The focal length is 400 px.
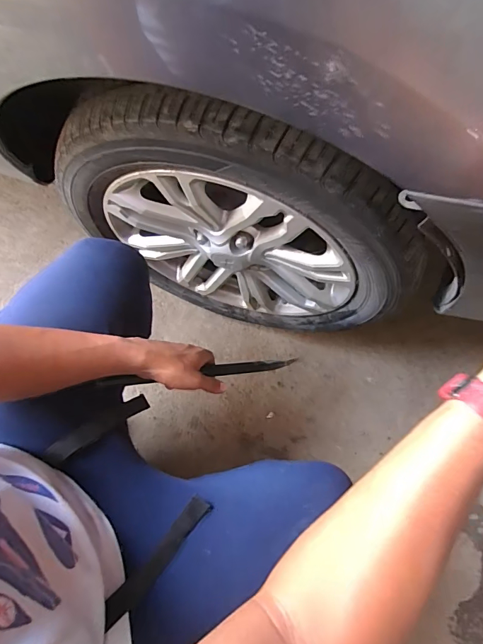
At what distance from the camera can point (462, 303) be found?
568mm

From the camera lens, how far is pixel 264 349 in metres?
0.904

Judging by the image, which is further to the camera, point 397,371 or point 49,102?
point 397,371

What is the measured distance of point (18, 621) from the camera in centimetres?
28.2

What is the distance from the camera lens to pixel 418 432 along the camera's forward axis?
1.029ft

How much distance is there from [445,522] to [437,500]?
0.015 m

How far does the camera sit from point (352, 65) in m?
0.246

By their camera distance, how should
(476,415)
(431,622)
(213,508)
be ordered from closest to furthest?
(476,415) → (213,508) → (431,622)

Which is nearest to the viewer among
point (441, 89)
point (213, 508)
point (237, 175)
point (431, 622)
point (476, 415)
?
point (476, 415)

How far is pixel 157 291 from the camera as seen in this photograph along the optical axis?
0.914 m

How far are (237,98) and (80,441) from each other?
431 millimetres

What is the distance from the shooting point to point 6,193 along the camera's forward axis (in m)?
0.983

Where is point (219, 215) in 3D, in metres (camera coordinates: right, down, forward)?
(-0.031, -0.151, 0.571)

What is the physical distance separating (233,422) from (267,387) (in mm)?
107

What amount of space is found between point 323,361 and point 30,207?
0.795 metres

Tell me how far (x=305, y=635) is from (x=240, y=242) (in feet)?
1.589

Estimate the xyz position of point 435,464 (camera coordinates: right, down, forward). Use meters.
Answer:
(0.138, 0.101, 0.284)

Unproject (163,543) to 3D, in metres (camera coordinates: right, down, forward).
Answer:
(-0.091, 0.260, 0.465)

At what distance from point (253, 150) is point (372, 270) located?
0.742ft

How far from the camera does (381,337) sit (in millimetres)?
898

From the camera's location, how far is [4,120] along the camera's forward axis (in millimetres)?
581

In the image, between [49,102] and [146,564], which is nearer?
[146,564]

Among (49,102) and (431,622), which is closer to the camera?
(49,102)
